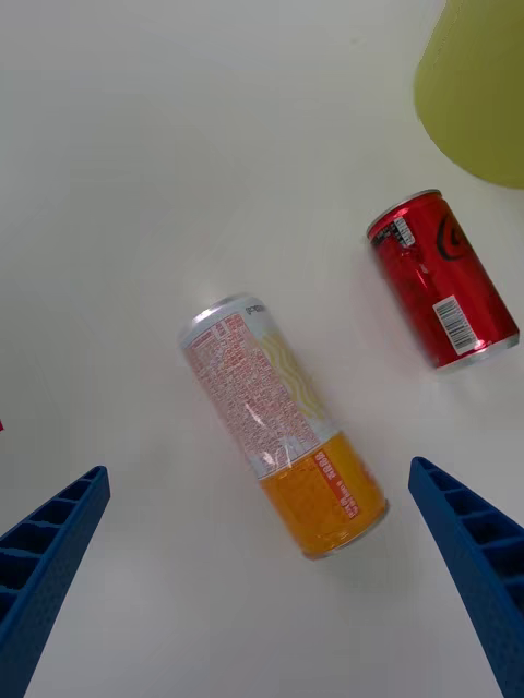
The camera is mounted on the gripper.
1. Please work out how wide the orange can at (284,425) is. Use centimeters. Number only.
4.7
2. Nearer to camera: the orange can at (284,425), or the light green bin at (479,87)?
orange can
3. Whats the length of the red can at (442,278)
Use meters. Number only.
0.101
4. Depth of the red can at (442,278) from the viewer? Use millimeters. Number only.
245
